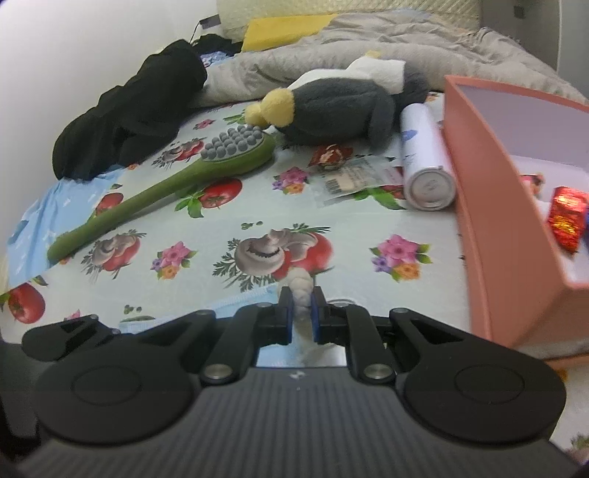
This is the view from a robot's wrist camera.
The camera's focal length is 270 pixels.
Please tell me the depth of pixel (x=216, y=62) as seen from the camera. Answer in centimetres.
Pixel (x=216, y=62) sits about 135.1cm away.
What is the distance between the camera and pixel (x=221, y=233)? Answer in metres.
It's 0.313m away.
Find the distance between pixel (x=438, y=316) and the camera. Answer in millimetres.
Its depth is about 194mm.
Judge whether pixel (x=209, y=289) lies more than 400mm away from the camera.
no
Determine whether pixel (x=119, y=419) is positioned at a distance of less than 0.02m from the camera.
no
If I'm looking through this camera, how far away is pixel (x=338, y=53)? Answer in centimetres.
Pixel (x=338, y=53) sits about 54.6cm away.
